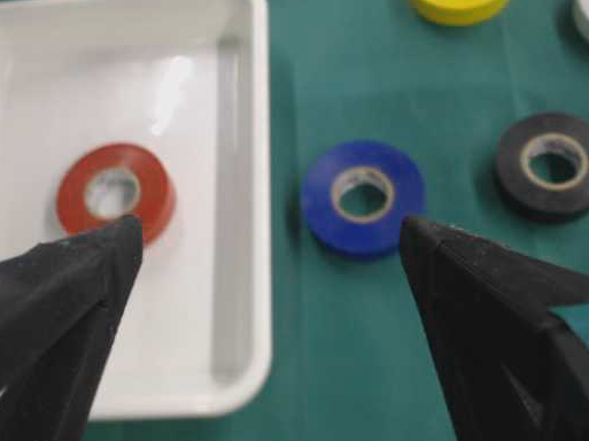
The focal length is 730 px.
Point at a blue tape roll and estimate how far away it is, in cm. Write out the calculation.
Position in the image: (356, 163)
Endpoints: (326, 244), (396, 149)
Size in the image = sqrt((396 - 326)**2 + (244 - 149)**2) = 118 px
Actual size ~ 7.5 cm
Depth = focal length * actual size / size in the image = 730 * 7.5 / 118 = 46.4 cm
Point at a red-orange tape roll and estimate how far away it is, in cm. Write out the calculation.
Position in the image: (118, 180)
Endpoints: (61, 183), (173, 199)
Size in the image = sqrt((173 - 61)**2 + (199 - 183)**2) = 113 px
Actual size ~ 7.4 cm
Depth = focal length * actual size / size in the image = 730 * 7.4 / 113 = 47.8 cm
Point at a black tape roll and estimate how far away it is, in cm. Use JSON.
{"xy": [560, 134], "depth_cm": 43.6}
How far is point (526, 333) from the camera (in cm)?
9.9
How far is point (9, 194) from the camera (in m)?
0.501
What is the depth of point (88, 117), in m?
0.517
